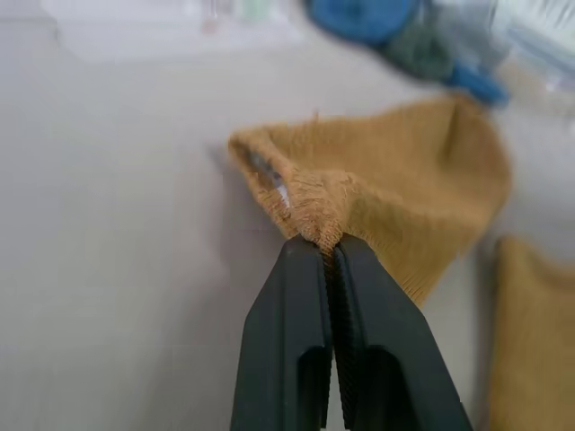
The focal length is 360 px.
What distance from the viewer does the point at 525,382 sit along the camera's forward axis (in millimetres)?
127

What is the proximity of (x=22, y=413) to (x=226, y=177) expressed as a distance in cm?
9.0

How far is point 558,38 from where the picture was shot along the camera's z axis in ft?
1.105

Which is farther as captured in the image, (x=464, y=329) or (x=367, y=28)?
(x=367, y=28)

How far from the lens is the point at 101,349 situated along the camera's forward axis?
0.273 ft

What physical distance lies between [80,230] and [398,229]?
10.1 centimetres

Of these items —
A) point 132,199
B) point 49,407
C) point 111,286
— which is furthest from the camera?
point 132,199

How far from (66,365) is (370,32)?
31.3 centimetres

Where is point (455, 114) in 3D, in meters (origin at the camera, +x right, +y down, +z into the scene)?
(0.099, -0.062, 0.207)

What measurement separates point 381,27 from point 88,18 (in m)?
0.227

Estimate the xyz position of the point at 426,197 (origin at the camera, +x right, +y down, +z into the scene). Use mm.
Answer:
(65, -10, 166)

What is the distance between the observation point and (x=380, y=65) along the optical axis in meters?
0.307

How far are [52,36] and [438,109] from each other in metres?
0.199

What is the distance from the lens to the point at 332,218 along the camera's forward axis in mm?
95

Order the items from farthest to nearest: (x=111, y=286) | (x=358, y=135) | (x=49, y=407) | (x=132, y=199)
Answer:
(x=358, y=135)
(x=132, y=199)
(x=111, y=286)
(x=49, y=407)

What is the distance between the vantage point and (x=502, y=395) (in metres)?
0.123

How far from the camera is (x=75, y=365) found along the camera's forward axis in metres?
0.079

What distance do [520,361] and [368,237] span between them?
0.079 m

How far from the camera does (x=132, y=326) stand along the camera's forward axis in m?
0.089

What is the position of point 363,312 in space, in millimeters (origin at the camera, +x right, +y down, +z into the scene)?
(14, 17, 65)

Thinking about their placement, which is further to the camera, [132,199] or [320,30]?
[320,30]

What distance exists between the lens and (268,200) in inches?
4.71

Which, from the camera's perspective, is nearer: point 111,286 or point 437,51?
point 111,286
